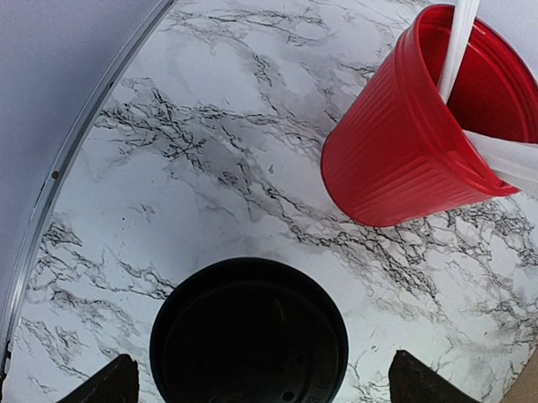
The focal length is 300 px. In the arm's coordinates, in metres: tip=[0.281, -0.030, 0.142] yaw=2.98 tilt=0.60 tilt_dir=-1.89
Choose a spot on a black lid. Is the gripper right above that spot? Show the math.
Black lid: at (249, 336)
Where the gripper would land: (258, 358)
Error right in the picture ≈ -0.004 m
Error up in the picture ≈ 0.010 m
Picture right, in the arm's axes = (cos(yaw), sin(yaw)) = (cos(2.98), sin(2.98)) = (-0.987, 0.161)
Picture up, in the arm's axes = (-sin(yaw), cos(yaw)) = (-0.161, -0.987)
Move = error right · picture right + error up · picture up = -0.004 · (-0.987, 0.161) + 0.010 · (-0.161, -0.987) = (0.002, -0.011) m
Target = tip + move = (0.281, -0.030) + (0.002, -0.011) = (0.283, -0.041) m
Length of the move = √(0.002² + (-0.011)²) = 0.011 m
Lined up (within 0.02 m)? 0.011 < 0.02, so yes
